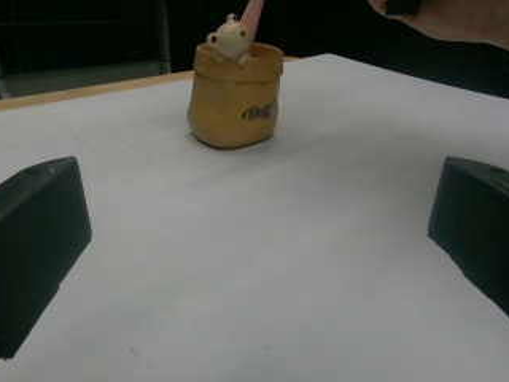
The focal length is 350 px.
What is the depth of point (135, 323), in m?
0.156
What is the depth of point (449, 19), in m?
0.254
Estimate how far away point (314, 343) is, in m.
0.154
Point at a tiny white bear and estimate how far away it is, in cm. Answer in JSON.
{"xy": [228, 40], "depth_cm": 25.2}
